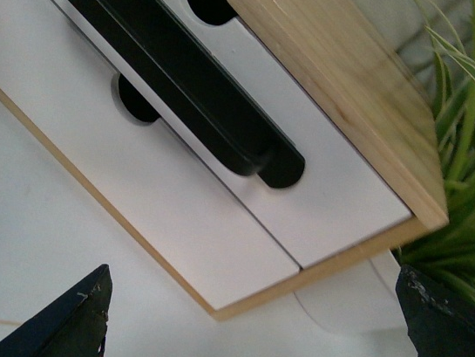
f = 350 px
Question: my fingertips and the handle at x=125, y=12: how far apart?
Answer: 14.5 centimeters

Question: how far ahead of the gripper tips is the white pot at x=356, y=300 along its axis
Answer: 16.7 centimeters

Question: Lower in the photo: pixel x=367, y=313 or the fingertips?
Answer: Pixel x=367, y=313

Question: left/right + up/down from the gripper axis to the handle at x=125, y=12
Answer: Left: 5.5 centimeters; up: 6.3 centimeters

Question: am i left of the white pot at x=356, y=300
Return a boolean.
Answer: True

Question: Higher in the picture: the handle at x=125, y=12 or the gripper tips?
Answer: The handle at x=125, y=12

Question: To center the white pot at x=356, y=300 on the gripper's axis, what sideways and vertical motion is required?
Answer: Right: 12.5 centimeters; down: 18.9 centimeters

